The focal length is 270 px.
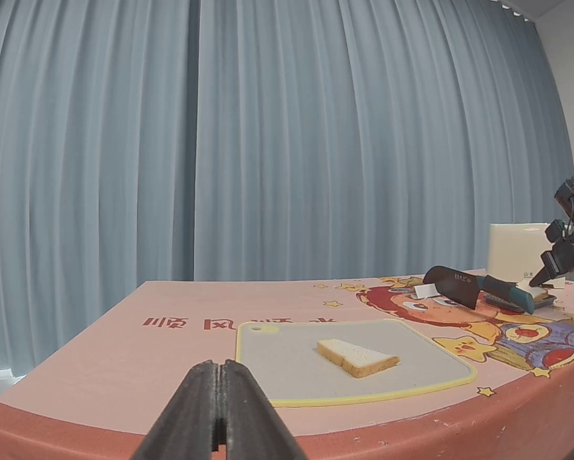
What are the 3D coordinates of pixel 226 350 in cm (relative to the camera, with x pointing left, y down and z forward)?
(6.8, 14.8, 31.2)

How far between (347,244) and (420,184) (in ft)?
1.835

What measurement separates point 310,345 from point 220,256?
927mm

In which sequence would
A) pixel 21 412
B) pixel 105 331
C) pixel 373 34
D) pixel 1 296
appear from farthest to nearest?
pixel 373 34
pixel 1 296
pixel 105 331
pixel 21 412

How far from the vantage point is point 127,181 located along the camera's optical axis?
1.079m

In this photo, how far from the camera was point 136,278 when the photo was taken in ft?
3.549

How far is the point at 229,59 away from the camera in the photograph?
120.3 cm

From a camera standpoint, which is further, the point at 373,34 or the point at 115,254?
the point at 373,34

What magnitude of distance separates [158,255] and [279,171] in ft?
2.229

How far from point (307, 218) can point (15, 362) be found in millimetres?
1792

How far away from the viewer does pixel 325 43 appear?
4.407ft

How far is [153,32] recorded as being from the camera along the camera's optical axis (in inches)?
43.03

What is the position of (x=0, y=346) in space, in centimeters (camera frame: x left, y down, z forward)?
(155.1, 69.3, 90.3)

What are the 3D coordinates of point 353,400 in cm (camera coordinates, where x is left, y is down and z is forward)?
(-6.6, 14.9, 22.5)

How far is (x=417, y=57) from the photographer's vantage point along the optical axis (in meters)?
1.481

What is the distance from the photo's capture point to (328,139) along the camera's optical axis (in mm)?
1321

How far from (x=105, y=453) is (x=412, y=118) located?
1.752m

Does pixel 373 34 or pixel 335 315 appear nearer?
pixel 335 315

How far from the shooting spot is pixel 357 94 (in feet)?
4.469

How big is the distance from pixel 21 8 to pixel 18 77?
592mm

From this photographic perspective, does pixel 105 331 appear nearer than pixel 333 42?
Yes

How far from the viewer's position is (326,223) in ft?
4.322

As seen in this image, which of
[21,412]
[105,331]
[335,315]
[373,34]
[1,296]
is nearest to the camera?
[21,412]
